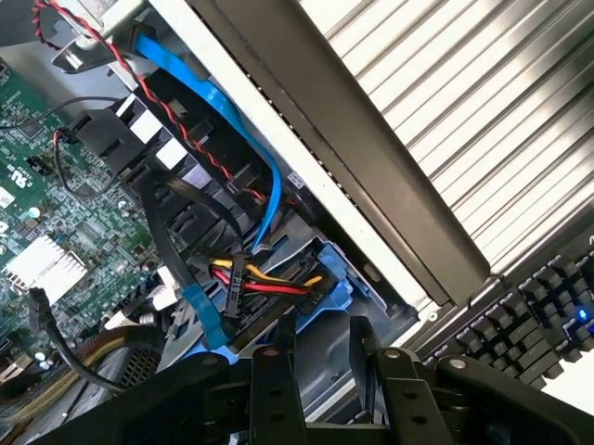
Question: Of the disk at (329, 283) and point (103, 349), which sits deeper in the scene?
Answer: Point (103, 349).

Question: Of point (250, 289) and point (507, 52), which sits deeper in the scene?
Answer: Point (507, 52).

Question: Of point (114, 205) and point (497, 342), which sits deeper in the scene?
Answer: Point (497, 342).

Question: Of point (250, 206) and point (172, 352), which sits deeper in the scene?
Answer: Point (250, 206).

